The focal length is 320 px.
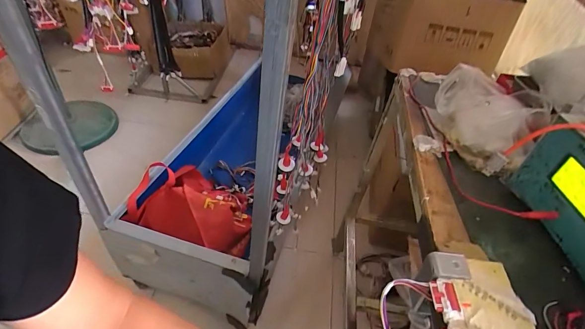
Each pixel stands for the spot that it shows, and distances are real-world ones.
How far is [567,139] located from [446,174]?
16.2 centimetres

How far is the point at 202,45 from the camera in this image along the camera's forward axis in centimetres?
197.3

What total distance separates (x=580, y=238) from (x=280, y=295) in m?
0.942

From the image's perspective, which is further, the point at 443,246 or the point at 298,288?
the point at 298,288

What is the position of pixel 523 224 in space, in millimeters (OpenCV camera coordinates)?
(314, 82, 438)

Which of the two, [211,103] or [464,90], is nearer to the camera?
[464,90]

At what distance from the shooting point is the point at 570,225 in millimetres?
397

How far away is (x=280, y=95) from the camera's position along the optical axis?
43.7 cm

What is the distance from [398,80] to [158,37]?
46.52 inches

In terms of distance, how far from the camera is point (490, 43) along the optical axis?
1301 millimetres

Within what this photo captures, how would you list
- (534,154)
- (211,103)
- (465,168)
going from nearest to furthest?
(534,154) → (465,168) → (211,103)

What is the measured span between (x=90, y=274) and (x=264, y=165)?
312 millimetres

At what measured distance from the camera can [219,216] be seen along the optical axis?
1.037 meters

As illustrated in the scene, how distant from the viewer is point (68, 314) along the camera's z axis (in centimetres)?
26.4

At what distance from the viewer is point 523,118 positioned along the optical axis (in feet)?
1.641

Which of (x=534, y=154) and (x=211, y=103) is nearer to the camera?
(x=534, y=154)

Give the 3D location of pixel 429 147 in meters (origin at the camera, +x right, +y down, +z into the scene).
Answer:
(0.237, -0.030, 0.556)

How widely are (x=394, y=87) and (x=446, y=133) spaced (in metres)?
0.249

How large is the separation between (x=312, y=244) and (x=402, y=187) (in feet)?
1.422

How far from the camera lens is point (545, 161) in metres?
0.429

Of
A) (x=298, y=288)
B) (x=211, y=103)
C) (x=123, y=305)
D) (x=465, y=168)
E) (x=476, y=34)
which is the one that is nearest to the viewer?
(x=123, y=305)

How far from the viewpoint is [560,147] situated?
0.408 metres

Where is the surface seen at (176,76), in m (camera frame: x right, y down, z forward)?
(-0.625, -0.471, 1.726)
